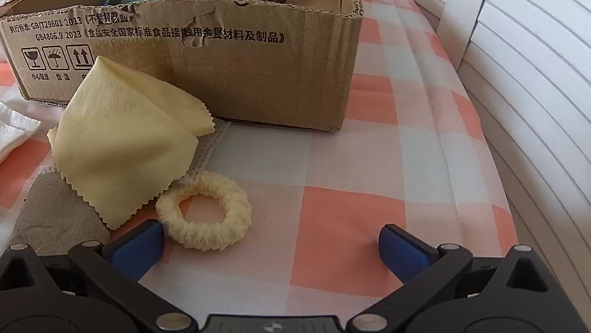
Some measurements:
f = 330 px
**Question:** Does the cream scrunchie have a width smaller than 0.02 meters? Reply YES or NO.
**Answer:** NO

**Question:** Horizontal position check: is the grey cloth located at (56, 220) right or left of the cream scrunchie in the image?
**Answer:** Left

